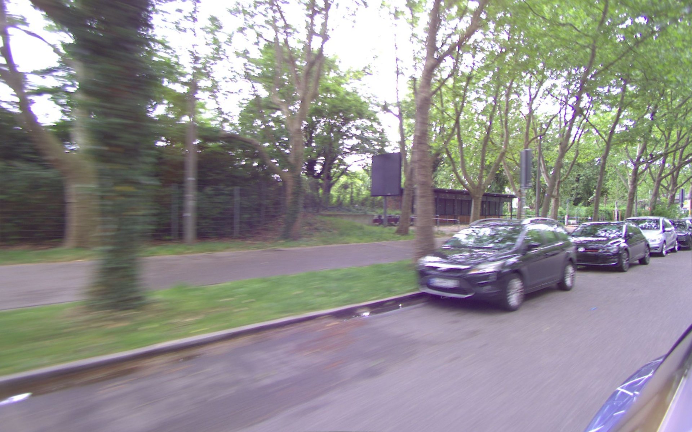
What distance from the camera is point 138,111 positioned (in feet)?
16.2

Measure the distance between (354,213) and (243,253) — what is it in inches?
577

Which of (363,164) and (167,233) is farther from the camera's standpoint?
(363,164)

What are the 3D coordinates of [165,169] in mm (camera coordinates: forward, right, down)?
(15118, -7417, -1709)

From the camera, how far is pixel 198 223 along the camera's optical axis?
48.5 ft

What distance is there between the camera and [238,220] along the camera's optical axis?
1561 centimetres

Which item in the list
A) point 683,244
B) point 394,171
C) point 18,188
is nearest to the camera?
point 18,188

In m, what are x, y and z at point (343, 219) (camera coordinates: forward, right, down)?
(22.54, 0.14, 0.46)

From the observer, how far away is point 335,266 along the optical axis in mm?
9908

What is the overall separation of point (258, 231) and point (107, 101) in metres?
12.8

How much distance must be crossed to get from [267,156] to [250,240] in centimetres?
350

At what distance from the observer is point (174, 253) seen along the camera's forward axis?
10.9 metres

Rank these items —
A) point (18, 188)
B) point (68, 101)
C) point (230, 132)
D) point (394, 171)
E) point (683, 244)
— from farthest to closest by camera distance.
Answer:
point (394, 171) > point (683, 244) > point (230, 132) > point (18, 188) > point (68, 101)

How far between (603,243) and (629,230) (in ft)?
4.34

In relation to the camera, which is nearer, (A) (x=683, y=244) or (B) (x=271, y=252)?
(B) (x=271, y=252)

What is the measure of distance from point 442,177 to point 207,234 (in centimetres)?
3430

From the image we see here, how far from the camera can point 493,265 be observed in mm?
5845

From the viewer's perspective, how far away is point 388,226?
22.7 metres

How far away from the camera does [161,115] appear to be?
5.01 meters

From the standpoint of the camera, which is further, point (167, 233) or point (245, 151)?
point (245, 151)

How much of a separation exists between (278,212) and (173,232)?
670 cm

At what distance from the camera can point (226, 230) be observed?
50.8 feet

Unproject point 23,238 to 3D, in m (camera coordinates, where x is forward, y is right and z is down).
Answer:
(11.66, -10.36, 0.84)
